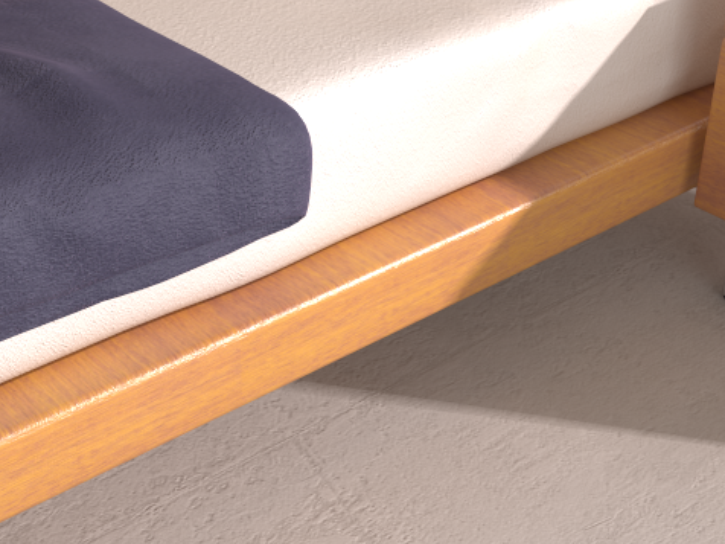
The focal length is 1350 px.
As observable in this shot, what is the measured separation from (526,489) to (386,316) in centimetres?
32

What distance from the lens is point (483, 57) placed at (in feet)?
6.32

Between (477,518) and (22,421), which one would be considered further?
(477,518)

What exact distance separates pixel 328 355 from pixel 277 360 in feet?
0.31

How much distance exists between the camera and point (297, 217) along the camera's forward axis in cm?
176

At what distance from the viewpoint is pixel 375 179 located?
6.18 feet

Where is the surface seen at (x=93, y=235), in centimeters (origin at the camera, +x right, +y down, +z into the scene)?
(-31, -4, 153)

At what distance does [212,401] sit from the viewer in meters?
1.76

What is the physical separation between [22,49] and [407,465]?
81 cm

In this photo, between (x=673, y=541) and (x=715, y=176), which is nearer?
(x=673, y=541)

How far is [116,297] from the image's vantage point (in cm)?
165

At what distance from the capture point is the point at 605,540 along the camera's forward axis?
1879 millimetres

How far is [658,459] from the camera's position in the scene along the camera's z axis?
2.03 metres

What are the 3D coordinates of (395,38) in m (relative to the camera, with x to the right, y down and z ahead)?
(0.04, -0.32, 1.89)

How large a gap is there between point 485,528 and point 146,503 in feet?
1.56

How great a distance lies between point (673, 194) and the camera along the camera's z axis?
2301 mm

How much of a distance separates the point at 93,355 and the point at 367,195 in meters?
0.45

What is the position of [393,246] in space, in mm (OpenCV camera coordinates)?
(43, -37, 1924)

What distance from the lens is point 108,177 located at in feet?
5.06

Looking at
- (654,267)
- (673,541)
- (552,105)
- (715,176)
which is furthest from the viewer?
(654,267)

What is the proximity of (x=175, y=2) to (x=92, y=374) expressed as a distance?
635 mm

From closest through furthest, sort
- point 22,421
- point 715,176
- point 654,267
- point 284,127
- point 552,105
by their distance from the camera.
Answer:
point 22,421, point 284,127, point 552,105, point 715,176, point 654,267

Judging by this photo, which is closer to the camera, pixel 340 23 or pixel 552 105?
pixel 340 23
